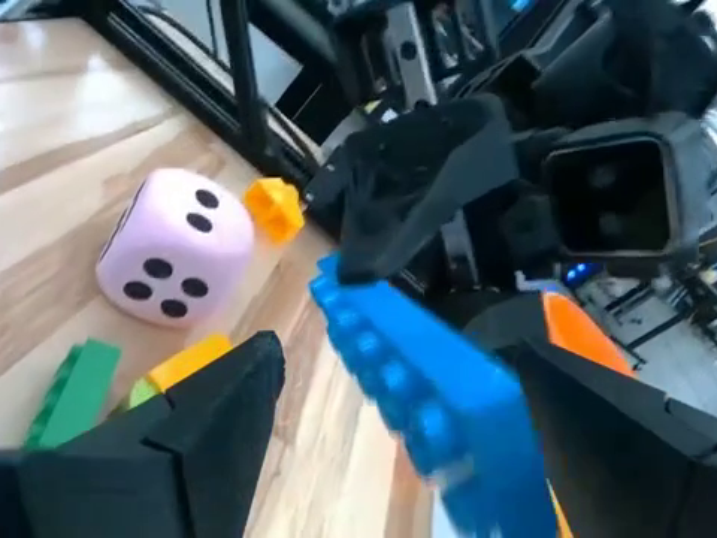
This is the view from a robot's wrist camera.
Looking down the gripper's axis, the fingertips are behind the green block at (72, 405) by 101 millimetres.
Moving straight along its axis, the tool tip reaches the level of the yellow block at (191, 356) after 164 millimetres.
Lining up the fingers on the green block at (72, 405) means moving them 147 millimetres to the left and 88 millimetres down.
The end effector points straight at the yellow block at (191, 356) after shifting 110 millimetres to the left and 98 millimetres down.
